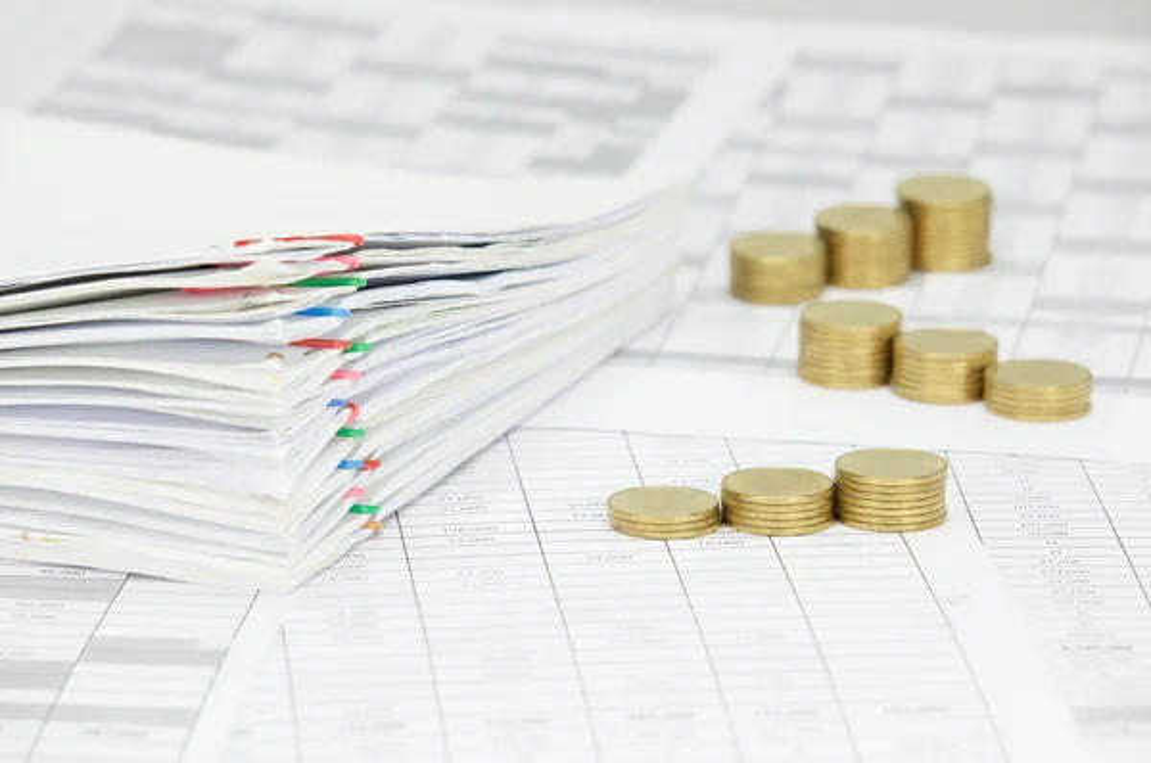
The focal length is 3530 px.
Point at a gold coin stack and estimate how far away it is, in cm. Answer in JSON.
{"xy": [891, 489], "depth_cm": 70.2}
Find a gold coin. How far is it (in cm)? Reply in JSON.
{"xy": [662, 505], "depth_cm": 70.5}
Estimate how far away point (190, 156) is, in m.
0.789
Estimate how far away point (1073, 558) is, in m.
0.690
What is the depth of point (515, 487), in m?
0.728
